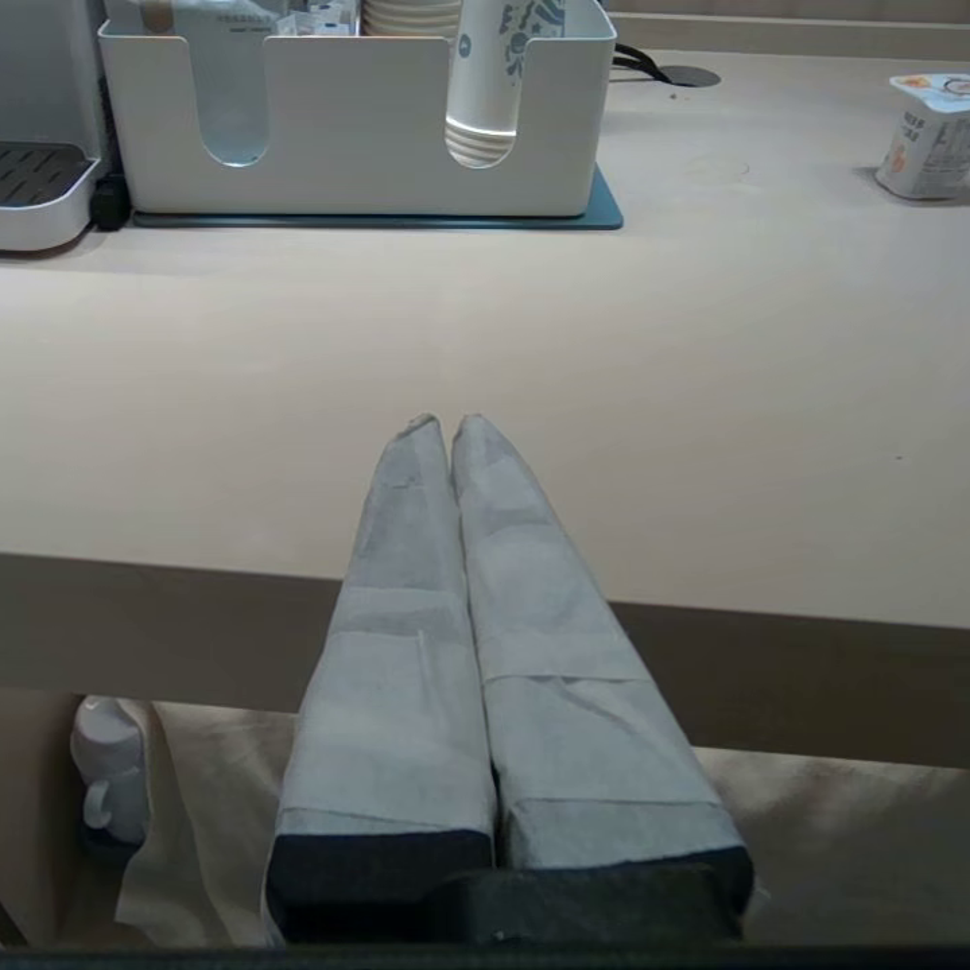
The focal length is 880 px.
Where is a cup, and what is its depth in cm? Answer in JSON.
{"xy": [945, 136], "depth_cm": 54.2}
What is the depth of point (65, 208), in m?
0.50
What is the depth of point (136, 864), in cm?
69.5
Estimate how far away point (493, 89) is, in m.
0.49
